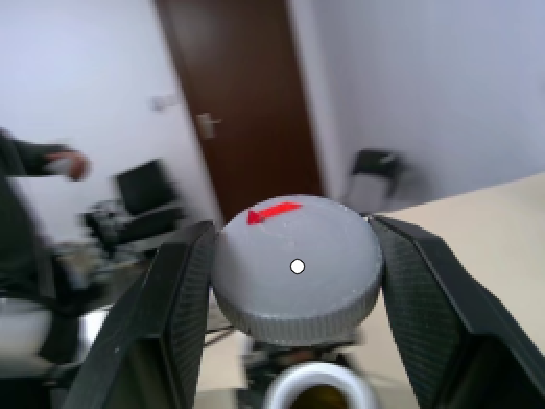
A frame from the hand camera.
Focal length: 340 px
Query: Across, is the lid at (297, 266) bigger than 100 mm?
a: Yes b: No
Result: b
